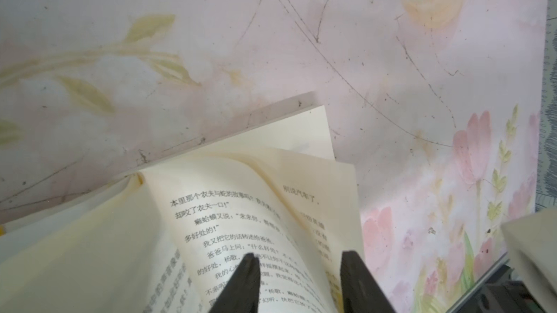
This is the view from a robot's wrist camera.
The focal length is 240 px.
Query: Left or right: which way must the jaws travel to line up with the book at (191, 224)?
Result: left
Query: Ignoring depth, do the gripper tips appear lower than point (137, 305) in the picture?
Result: no
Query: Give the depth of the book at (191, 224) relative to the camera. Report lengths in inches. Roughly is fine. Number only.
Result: 6
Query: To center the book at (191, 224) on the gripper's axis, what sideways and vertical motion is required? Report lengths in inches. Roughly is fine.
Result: left: 3 and down: 1
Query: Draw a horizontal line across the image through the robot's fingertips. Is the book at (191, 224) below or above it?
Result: above
